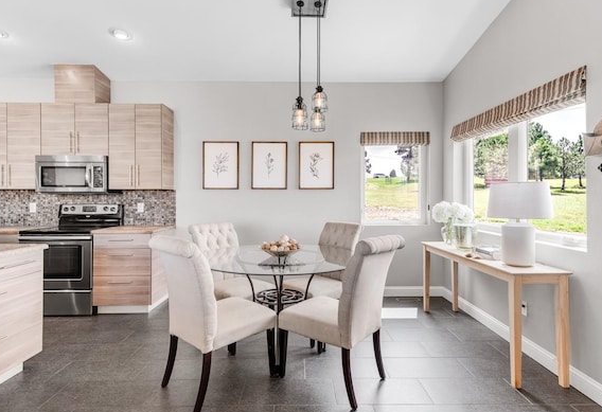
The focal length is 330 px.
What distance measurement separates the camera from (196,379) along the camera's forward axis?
89.1 inches

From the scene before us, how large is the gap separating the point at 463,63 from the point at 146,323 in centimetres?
427

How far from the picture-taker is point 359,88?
408 cm

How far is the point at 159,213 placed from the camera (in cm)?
415

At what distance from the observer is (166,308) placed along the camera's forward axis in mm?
3796

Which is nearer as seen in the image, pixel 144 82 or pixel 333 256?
pixel 333 256

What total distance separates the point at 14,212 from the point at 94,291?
1671 millimetres

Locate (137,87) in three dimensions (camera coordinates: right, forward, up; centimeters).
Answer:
(-200, 412, 146)

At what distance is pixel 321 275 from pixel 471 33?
2.76 meters

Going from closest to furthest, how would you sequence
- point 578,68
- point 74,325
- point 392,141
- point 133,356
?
point 578,68 → point 133,356 → point 74,325 → point 392,141

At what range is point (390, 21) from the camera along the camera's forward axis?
295 centimetres

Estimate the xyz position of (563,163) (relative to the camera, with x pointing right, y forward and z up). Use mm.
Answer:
(1935, 2367, 313)

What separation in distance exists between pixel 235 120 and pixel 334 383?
3.13 meters

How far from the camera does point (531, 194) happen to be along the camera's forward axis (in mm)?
2060

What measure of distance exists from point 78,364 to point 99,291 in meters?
1.17

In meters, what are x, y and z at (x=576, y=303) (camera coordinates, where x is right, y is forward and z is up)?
(1.76, 2.07, -0.62)

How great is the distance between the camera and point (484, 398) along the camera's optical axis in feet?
6.49

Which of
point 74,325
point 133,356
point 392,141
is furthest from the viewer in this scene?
point 392,141

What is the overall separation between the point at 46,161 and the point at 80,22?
5.16 feet

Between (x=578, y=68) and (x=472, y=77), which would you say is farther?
(x=472, y=77)

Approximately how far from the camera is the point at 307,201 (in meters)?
4.13

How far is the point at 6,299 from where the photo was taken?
2.18m

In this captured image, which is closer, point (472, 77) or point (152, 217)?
point (472, 77)
